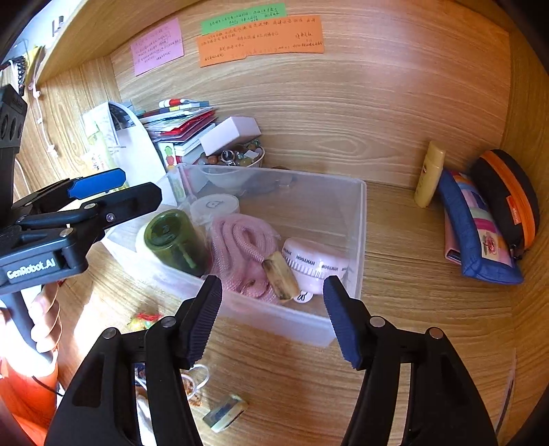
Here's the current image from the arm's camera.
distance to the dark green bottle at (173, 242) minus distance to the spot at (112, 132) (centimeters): -6.3
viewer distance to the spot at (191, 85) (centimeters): 30.6
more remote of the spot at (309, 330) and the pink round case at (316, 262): pink round case at (316, 262)
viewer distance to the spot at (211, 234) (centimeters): 20.4
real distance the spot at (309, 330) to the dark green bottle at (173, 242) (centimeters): 11.6
